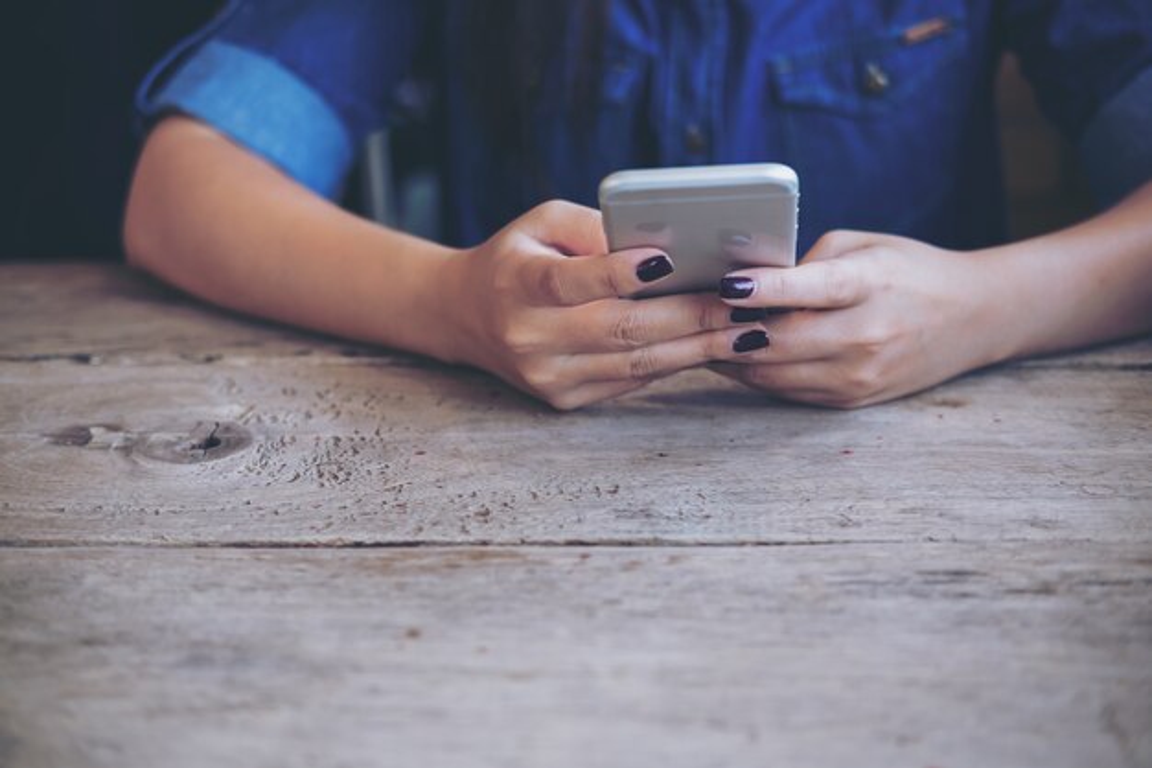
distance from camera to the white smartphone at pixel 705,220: 60.4 cm
